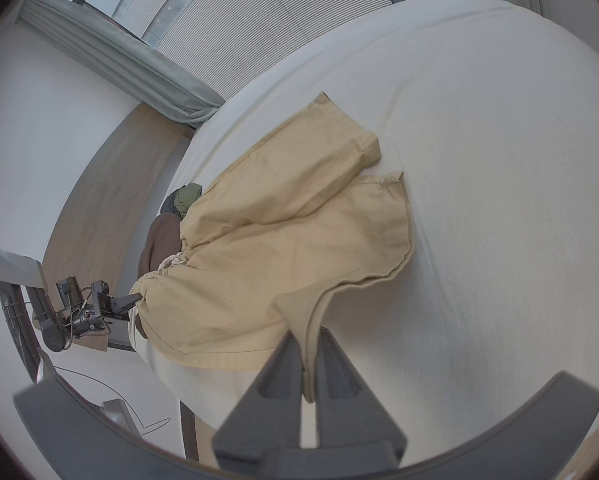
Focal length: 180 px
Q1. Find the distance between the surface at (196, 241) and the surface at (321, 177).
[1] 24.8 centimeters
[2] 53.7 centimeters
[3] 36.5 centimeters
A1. [1] 24.8 centimeters

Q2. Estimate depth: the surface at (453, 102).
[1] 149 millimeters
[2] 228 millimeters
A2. [1] 149 millimeters

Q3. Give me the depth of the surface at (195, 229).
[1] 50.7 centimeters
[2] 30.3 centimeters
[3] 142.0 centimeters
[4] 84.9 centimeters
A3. [2] 30.3 centimeters

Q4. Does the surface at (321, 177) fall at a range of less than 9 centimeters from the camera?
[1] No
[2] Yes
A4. [1] No

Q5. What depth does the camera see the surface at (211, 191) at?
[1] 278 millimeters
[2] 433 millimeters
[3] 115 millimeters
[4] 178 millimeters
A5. [2] 433 millimeters

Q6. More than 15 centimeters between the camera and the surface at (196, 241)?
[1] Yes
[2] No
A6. [1] Yes

